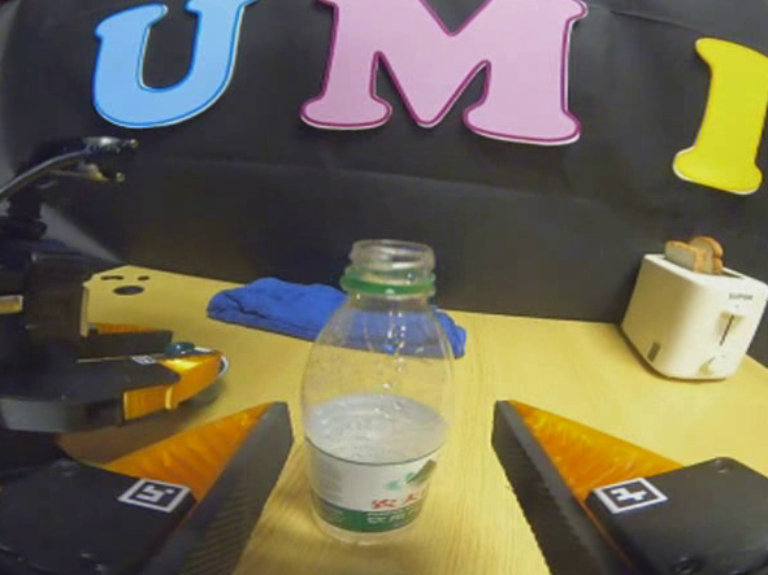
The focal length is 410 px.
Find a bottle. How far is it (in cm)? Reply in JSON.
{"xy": [377, 367], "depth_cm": 16.1}
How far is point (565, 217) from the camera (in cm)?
63.1
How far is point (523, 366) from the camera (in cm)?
52.6
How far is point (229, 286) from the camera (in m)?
0.70
